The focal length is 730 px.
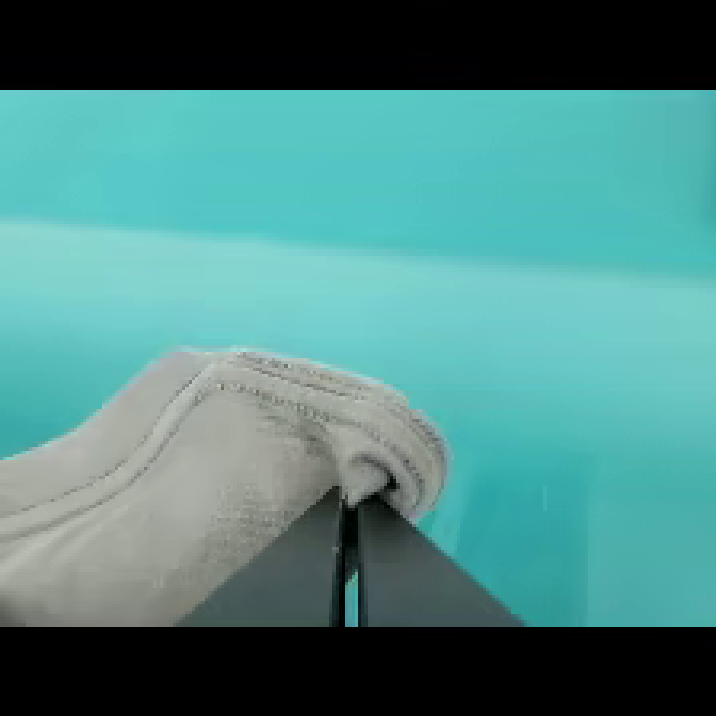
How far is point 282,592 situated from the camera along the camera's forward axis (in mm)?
113

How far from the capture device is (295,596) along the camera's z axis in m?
0.112

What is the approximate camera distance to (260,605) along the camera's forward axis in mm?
109

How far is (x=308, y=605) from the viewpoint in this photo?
109mm

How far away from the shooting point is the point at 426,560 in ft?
0.416
